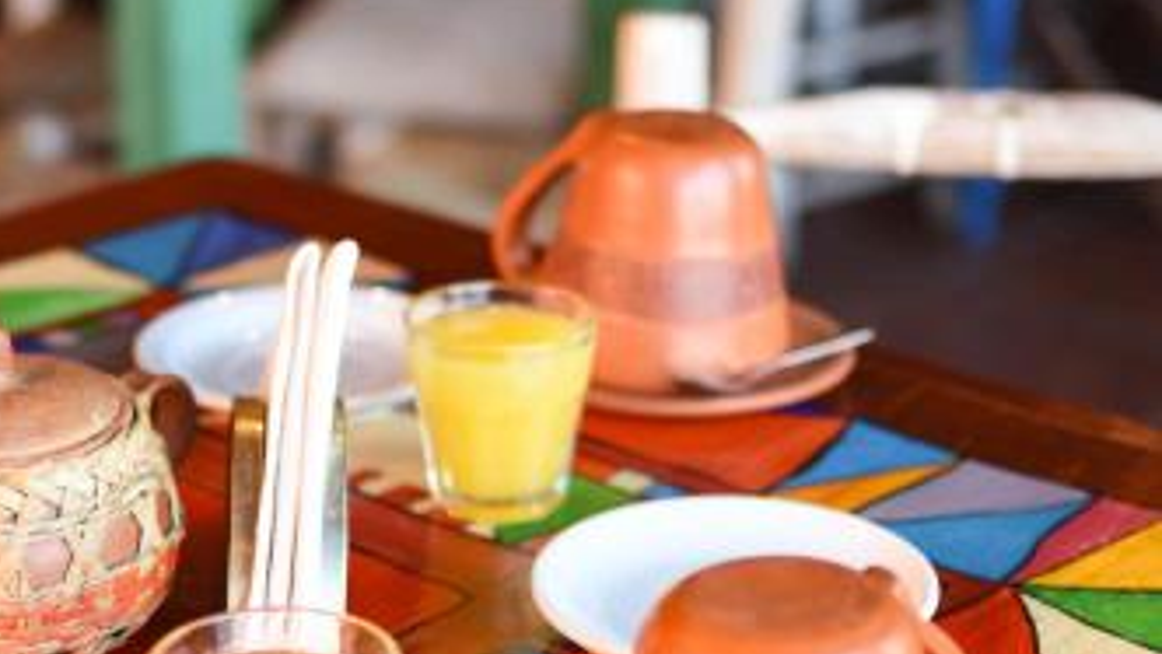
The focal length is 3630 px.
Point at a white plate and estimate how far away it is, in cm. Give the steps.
Location: (687, 543)
Opposite edges: (530, 582), (911, 543)
Size in pixels = sqrt((911 - 530)**2 + (582 - 543)**2) = 383 px
Actual size ~ 13.4 cm
Distance = focal length * actual size / size in pixels = 3630 * 13.4 / 383 = 127.0 cm
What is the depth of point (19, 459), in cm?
116.6
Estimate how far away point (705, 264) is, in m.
1.40
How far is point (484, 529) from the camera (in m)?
1.33
